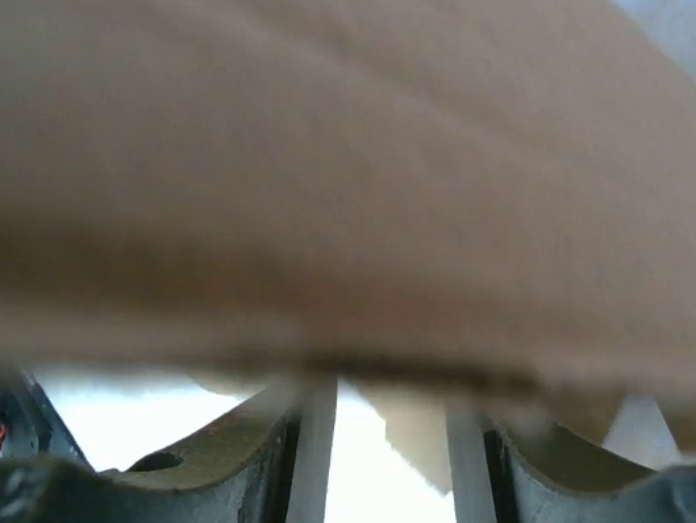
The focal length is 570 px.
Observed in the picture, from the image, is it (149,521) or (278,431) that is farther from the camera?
(278,431)

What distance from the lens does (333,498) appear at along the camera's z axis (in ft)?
0.686

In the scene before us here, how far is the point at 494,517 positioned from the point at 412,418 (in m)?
0.104

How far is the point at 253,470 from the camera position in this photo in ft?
0.232

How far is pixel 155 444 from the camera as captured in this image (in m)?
0.318

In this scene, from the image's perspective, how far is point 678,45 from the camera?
118 mm

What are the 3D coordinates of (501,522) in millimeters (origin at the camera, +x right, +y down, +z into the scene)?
(20, 34, 71)

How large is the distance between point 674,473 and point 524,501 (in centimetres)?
2.9

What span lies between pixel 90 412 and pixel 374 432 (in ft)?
0.848

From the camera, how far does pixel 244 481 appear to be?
6.5 cm

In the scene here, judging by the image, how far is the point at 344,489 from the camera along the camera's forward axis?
0.205m

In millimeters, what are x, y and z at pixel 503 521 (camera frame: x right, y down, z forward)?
(20, 33, 70)

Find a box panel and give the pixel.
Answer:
(348, 175)

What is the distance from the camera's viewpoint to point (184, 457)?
77 mm

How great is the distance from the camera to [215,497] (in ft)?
0.177
